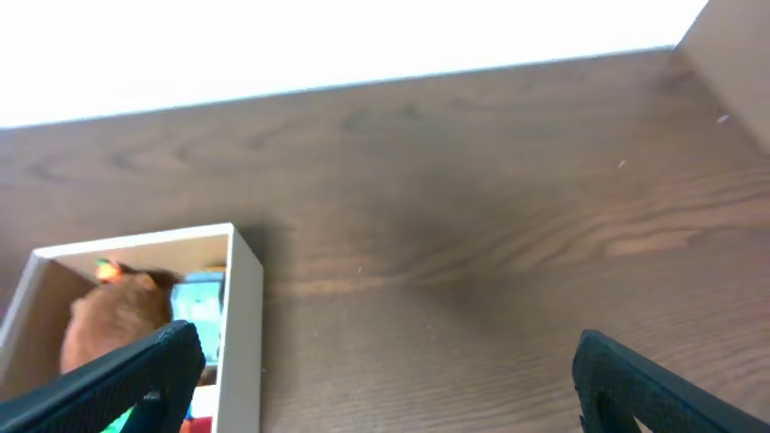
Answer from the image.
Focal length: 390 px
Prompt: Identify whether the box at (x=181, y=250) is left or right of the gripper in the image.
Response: Left.

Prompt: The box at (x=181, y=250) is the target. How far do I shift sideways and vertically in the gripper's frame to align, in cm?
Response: 19.7 cm left; 11.8 cm down.

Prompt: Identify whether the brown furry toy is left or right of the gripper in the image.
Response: Left.

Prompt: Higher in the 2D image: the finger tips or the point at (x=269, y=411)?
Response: The finger tips.

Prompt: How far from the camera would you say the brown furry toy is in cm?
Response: 34.1 cm.

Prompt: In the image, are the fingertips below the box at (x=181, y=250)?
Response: Yes.

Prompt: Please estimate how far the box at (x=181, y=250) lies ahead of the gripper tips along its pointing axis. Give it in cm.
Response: 25.6 cm.

